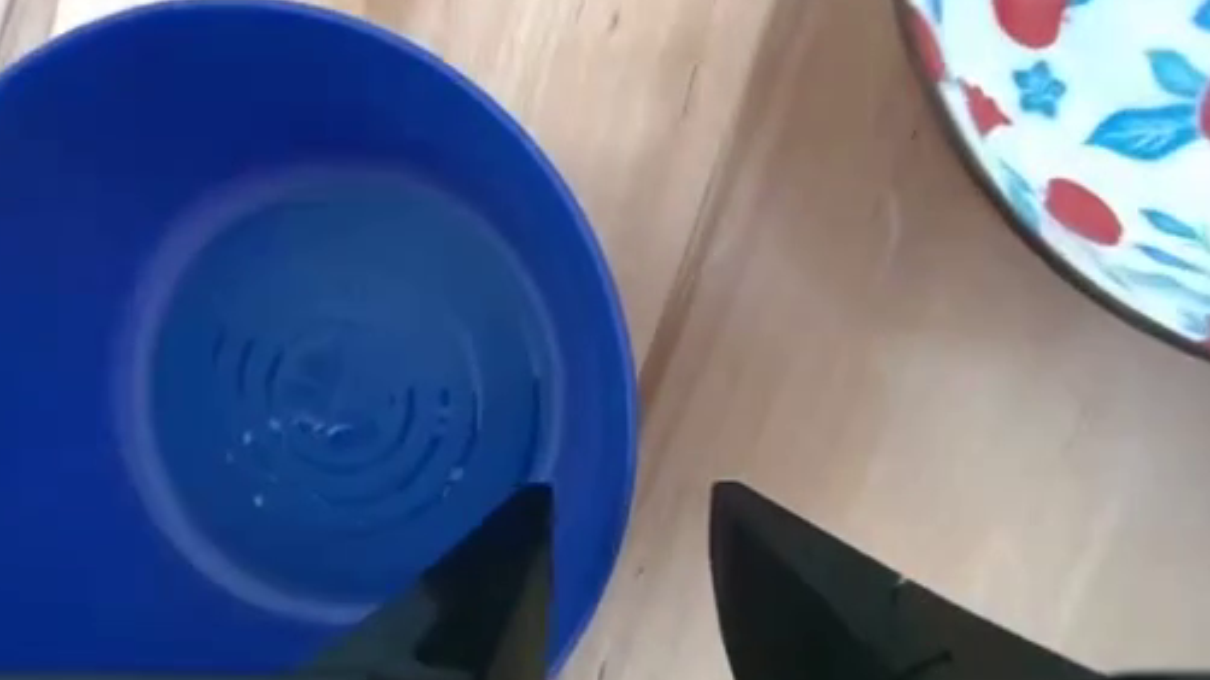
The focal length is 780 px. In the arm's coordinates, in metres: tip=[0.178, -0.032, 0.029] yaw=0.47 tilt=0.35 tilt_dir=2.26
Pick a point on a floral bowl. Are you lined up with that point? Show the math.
Floral bowl: pixel (1138, 114)
Spot straight below the gripper: (635, 483)
Offset right in the picture ~ 0.091 m
Offset up in the picture ~ 0.069 m
Picture right, in the arm's axes = (cos(yaw), sin(yaw)) = (cos(0.47), sin(0.47)) = (0.892, 0.453)
Picture up, in the arm's axes = (-sin(yaw), cos(yaw)) = (-0.453, 0.892)
Move = offset right * picture right + offset up * picture up = 0.091 * (0.892, 0.453) + 0.069 * (-0.453, 0.892) = (0.050, 0.103) m
New position = tip + move = (0.178, -0.032) + (0.050, 0.103) = (0.228, 0.071) m
Distance to move = sqrt(0.050**2 + 0.103**2) = 0.114 m
Lined up (within 0.02 m)? 0.114 >= 0.02, so no
